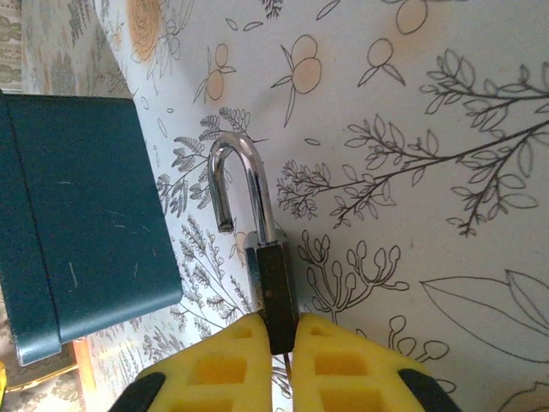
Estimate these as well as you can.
Prompt: Camera distance of the padlock at <275, 283>, in centimeters? Reply in plain English.
Response: The padlock at <275, 283> sits 9.1 cm from the camera.

Prompt: Which has the larger distance to the camera, pixel <248, 27> or pixel <418, 31>? Reply in plain English.
Response: Measured from the camera, the farther of pixel <248, 27> and pixel <418, 31> is pixel <248, 27>.

Prompt: Depth-wise, which is further back, pixel <211, 217> or pixel <118, 78>? Reply in plain English.
Response: Depth comparison of pixel <211, 217> and pixel <118, 78>: the farther is pixel <118, 78>.

Prompt: Range to pixel <10, 164>, in centimeters? Reply in plain English.
Response: The scene depth at pixel <10, 164> is 14.9 cm.

Prompt: Camera distance of pixel <161, 261>, in centimeters? Reply in plain English.
Response: Along the camera's viewing axis, pixel <161, 261> is 17.9 cm out.

Prompt: Give me the depth of pixel <216, 367>. Give it in centimeters. Reply in plain English.
Response: Looking through the camera, pixel <216, 367> is about 7.2 cm away.

Prompt: How far are pixel <10, 164> and the padlock at <275, 283> from each other, in centimeters? Reply in plain English.
Response: The actual distance between pixel <10, 164> and the padlock at <275, 283> is close to 13.8 cm.

Prompt: Using depth, how far is pixel <216, 367> from pixel <418, 31>, in centimeters? Reply in plain English.
Response: The actual distance between pixel <216, 367> and pixel <418, 31> is close to 8.1 cm.

